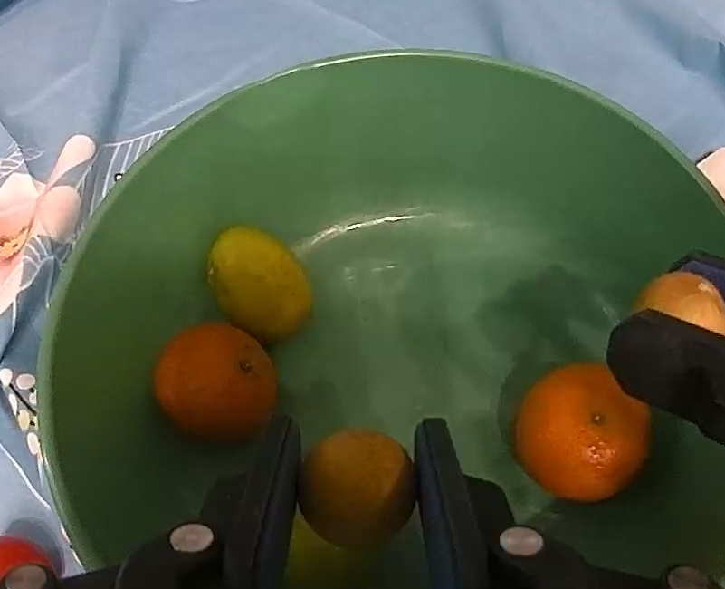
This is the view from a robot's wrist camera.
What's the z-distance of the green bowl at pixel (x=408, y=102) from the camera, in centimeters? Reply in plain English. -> The depth is 19.5cm.
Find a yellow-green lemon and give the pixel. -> (x=259, y=284)
